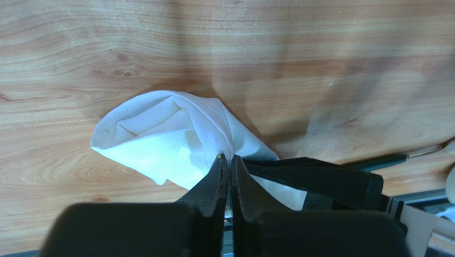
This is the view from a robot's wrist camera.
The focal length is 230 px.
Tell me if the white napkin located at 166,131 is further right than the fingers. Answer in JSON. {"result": false}
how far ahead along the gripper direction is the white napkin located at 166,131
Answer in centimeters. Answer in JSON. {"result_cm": 1.3}
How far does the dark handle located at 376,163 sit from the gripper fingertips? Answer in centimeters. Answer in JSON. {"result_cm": 21.6}
